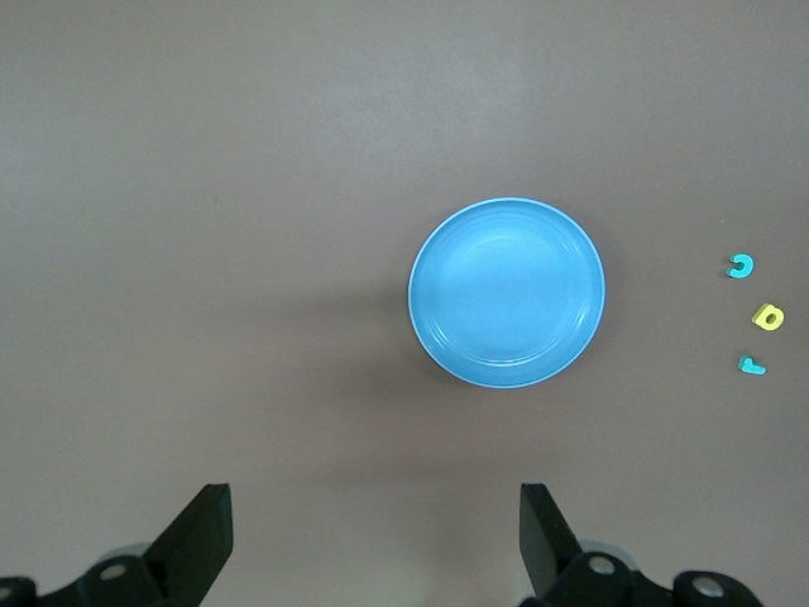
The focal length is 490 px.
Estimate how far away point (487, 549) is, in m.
0.596
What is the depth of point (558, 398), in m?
0.544
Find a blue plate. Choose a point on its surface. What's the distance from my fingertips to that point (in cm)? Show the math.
Where the fingertips would meet: at (377, 494), depth ≈ 16.4 cm
Blue plate: at (507, 290), depth ≈ 51.3 cm
Ahead = object depth − fingertip depth = 51.3 − 16.4 = 34.9 cm
Right of the fingertips ≈ 11.4 cm
Down from the fingertips ≈ -8.2 cm
Straight-line distance = √(ahead² + right² + down²) = √(34.9² + 11.4² + (-8.2)²) = 37.6 cm
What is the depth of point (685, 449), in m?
0.553
